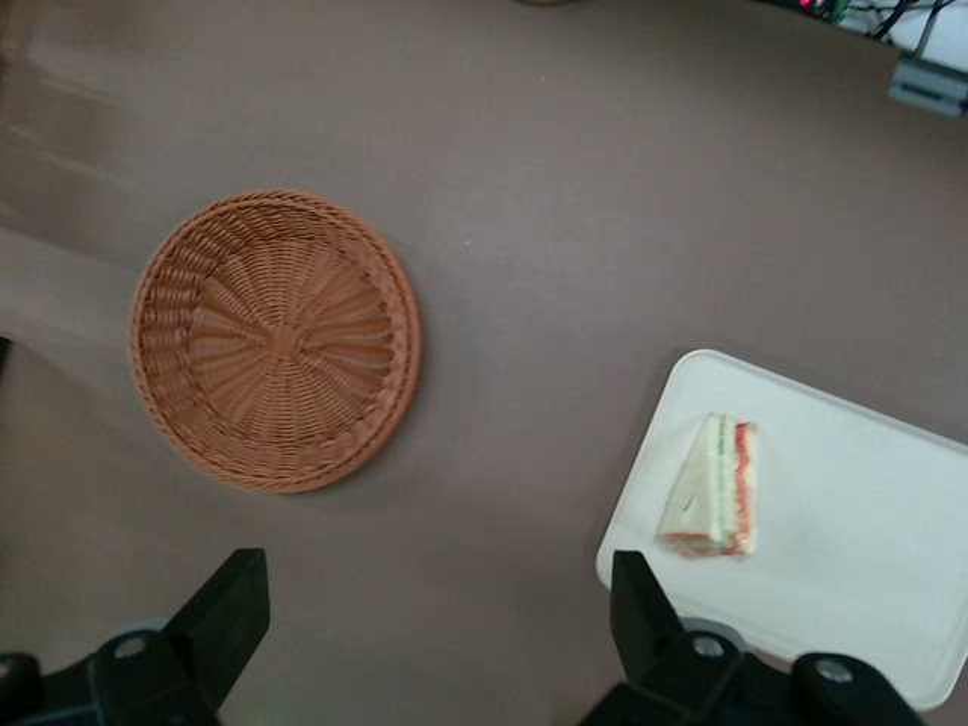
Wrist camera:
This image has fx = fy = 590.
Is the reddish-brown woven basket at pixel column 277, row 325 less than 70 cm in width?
Yes
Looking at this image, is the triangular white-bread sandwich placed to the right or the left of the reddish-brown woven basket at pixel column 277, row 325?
right
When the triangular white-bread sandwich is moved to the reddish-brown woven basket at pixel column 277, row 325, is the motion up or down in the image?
up
